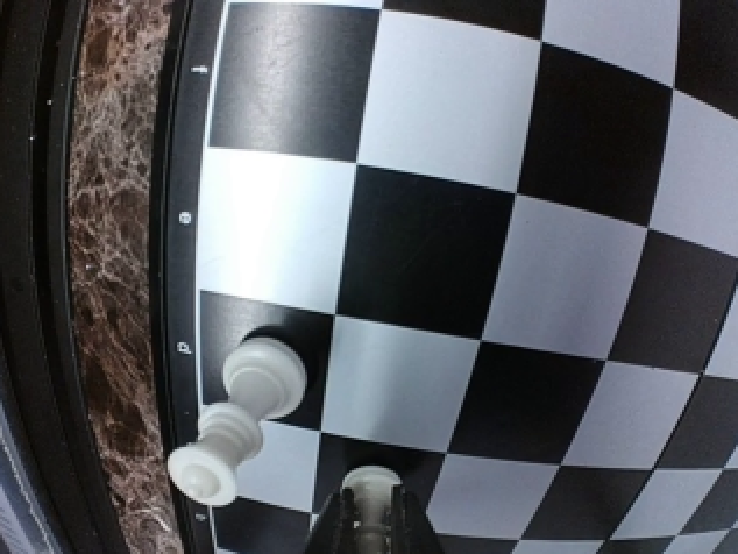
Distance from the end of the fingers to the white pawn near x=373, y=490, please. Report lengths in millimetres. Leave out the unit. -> 5
